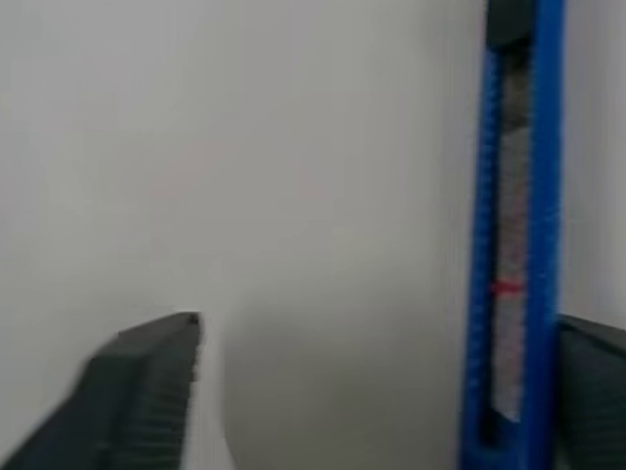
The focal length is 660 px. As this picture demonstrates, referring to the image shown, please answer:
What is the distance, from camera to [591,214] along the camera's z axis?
0.10m

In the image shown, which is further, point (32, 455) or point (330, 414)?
point (330, 414)

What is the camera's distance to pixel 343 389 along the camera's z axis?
10.2 centimetres

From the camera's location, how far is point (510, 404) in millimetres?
90

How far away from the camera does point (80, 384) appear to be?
7.3cm

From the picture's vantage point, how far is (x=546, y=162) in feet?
0.30

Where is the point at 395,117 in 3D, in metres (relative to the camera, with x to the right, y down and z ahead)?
(0.014, -0.019, 0.111)

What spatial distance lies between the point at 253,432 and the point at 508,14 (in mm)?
75

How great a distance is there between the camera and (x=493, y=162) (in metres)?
0.10

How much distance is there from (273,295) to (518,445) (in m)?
0.04

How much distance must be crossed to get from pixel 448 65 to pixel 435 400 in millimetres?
55

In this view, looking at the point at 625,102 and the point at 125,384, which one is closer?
the point at 125,384

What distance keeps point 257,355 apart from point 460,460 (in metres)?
0.04

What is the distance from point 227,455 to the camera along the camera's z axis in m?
0.10

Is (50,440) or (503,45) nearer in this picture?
(50,440)

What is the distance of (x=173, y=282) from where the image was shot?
11.4 cm

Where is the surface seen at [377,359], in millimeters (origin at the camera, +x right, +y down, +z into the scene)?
(10, 20, 102)
